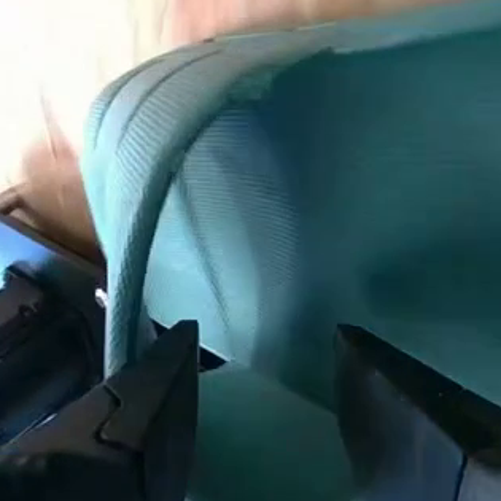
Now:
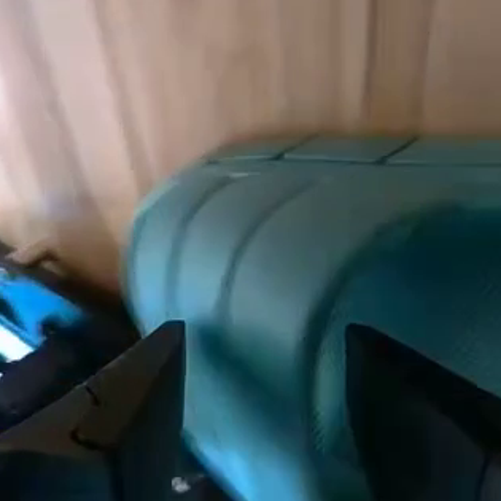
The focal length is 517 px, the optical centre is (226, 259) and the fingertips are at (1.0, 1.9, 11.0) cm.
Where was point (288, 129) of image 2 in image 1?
[247, 26]
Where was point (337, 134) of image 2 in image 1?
[292, 23]
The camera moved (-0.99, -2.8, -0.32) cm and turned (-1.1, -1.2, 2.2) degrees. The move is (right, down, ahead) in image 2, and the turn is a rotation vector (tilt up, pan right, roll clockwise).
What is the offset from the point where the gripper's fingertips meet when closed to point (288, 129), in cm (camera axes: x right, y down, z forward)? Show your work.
Match in image 1: (247, 26)
Lens distortion: small
Without the rotation = (247, 26) rotated by (1.1, 1.2, -2.2) degrees = (249, 13)
Disparity in y = 13 - 129 = -116 px
Pixels from centre = 13 - 259 = -246 px
Depth = (focal length × move down - pixels from centre × move ahead) / disparity = (517 × (-2.8) - (-246) × (-0.32)) / (-116) = (-1447.6 - 78.72) / (-116) = -1526.32 / (-116) = 13.2 cm
Right of the camera = (x - centre x) × depth / focal length = (288 - 226) × 13.2 / 517 = 1.6 cm
Down from the camera = (y - centre y) × depth / focal length = (129 - 259) × 13.2 / 517 = -3.3 cm
Offset = (right, down, depth) - fingertips = (1.6, -3.3, 13.2) - (1.0, 1.9, 11.0) = (0.6, -5.2, 2.2) cm
Between the fingers? no
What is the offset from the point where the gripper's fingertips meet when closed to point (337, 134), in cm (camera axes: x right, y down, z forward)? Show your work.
Match in image 1: (292, 23)
Lens distortion: small
Without the rotation = (292, 23) rotated by (1.1, 1.2, -2.2) degrees = (294, 8)
Disparity in y = 8 - 134 = -126 px
Pixels from centre = 8 - 259 = -251 px
Depth = (focal length × move down - pixels from centre × move ahead) / disparity = (517 × (-2.8) - (-251) × (-0.32)) / (-126) = (-1447.6 - 80.32) / (-126) = -1527.92 / (-126) = 12.1 cm
Right of the camera = (x - centre x) × depth / focal length = (337 - 226) × 12.1 / 517 = 2.6 cm
Down from the camera = (y - centre y) × depth / focal length = (134 - 259) × 12.1 / 517 = -2.9 cm
Offset = (right, down, depth) - fingertips = (2.6, -2.9, 12.1) - (1.0, 1.9, 11.0) = (1.6, -4.8, 1.1) cm
Between the fingers? no
